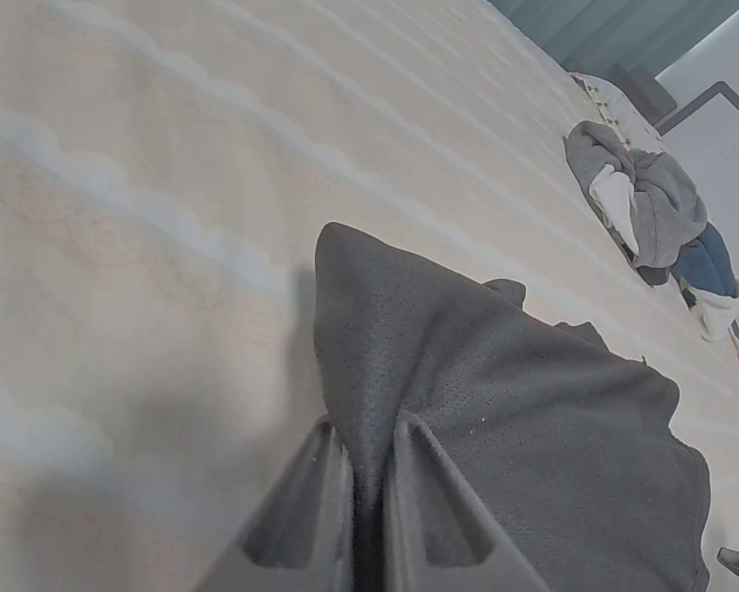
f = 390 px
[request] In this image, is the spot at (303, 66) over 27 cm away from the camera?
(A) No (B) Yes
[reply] (A)
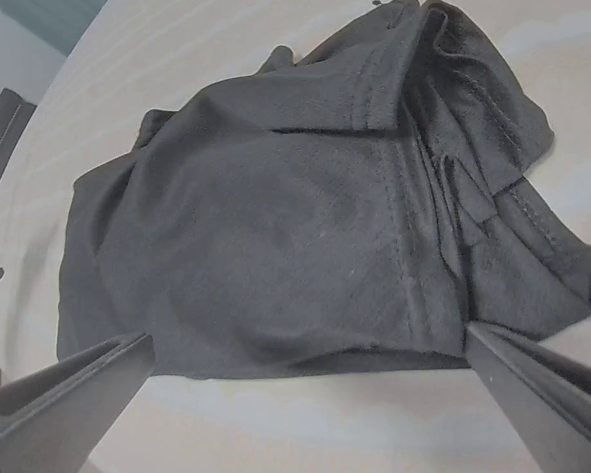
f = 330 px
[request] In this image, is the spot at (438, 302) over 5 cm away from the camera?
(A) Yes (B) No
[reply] (A)
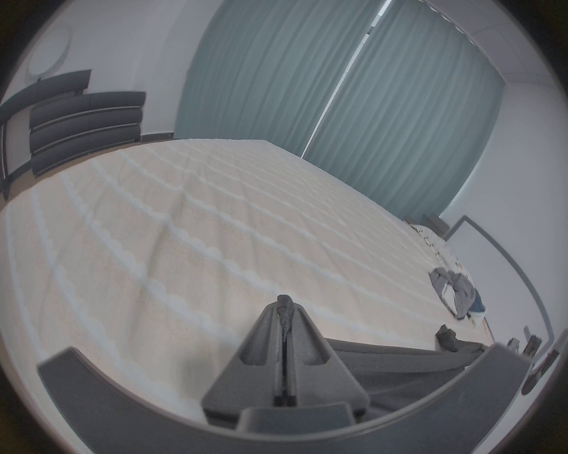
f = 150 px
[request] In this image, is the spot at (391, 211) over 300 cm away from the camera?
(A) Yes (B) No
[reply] (B)
